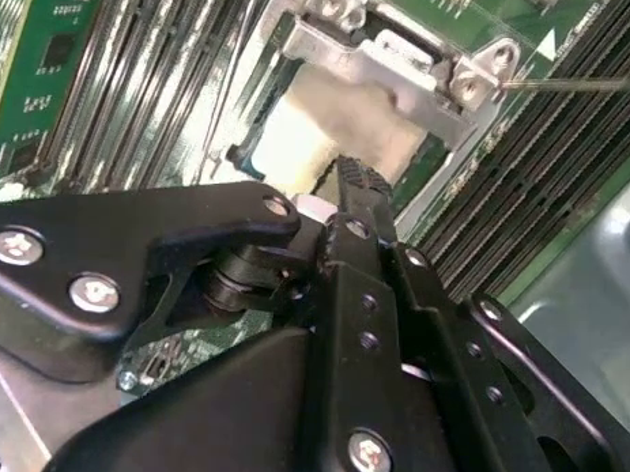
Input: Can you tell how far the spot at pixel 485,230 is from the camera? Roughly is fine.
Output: 18 cm
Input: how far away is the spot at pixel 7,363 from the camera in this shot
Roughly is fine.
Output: 7 cm
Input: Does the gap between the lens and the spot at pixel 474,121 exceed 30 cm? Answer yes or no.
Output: No
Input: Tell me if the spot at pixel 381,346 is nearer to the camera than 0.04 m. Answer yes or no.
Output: No
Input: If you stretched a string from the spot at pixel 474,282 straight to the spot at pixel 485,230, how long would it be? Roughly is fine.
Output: 2 cm
